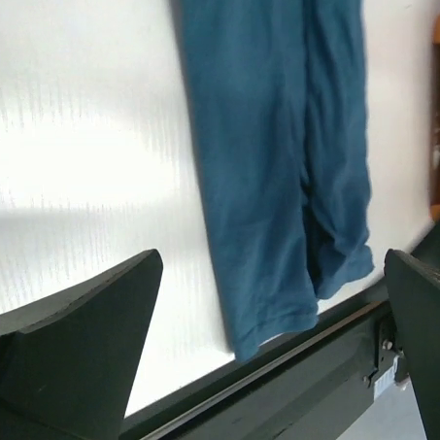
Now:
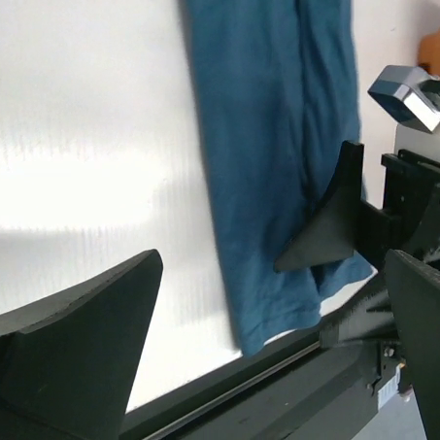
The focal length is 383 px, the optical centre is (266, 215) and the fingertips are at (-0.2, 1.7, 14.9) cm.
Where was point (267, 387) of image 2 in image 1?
[261, 386]
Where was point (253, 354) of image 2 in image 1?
[248, 358]
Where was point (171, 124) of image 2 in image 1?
[162, 116]
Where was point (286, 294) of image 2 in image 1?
[282, 297]
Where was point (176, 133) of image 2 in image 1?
[167, 126]
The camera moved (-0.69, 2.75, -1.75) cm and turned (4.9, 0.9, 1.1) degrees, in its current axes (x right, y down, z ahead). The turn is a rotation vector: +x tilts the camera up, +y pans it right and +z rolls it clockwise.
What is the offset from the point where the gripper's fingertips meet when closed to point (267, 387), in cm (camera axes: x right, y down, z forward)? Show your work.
In image 1: (261, 386)
Lens distortion: small
Without the rotation = (261, 386) rotated by (-4.9, -0.9, -1.1) degrees = (258, 427)
Disparity in y = 427 - 387 = 40 px
Pixels from centre = 427 - 215 = 212 px
Depth = (focal length * move down - pixels from centre * move ahead) / disparity = (383 * 2.75 - 212 * (-1.75)) / 40 = (1053.25 - (-371)) / 40 = 1424.25 / 40 = 35.6 cm
Right of the camera = (x - centre x) * depth / focal length = (267 - 266) * 35.6 / 383 = 0.1 cm
Down from the camera = (y - centre y) * depth / focal length = (387 - 215) * 35.6 / 383 = 16.0 cm
Offset = (right, down, depth) - fingertips = (0.1, 16.0, 35.6) - (-0.2, 1.7, 14.9) = (0.3, 14.3, 20.7) cm
If I closed now, would that point be between the fingertips? no
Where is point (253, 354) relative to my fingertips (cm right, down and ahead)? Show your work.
In image 1: (248, 358)
Lens distortion: small
Without the rotation = (248, 358) rotated by (-4.9, -0.9, -1.1) degrees = (244, 397)
Disparity in y = 397 - 354 = 43 px
Pixels from centre = 397 - 215 = 182 px
Depth = (focal length * move down - pixels from centre * move ahead) / disparity = (383 * 2.75 - 182 * (-1.75)) / 43 = (1053.25 - (-318.5)) / 43 = 1371.75 / 43 = 31.9 cm
Right of the camera = (x - centre x) * depth / focal length = (253 - 266) * 31.9 / 383 = -1.1 cm
Down from the camera = (y - centre y) * depth / focal length = (354 - 215) * 31.9 / 383 = 11.6 cm
Offset = (right, down, depth) - fingertips = (-1.1, 11.6, 31.9) - (-0.2, 1.7, 14.9) = (-0.9, 9.9, 17.0) cm
If I closed now, would that point be between the fingertips? no
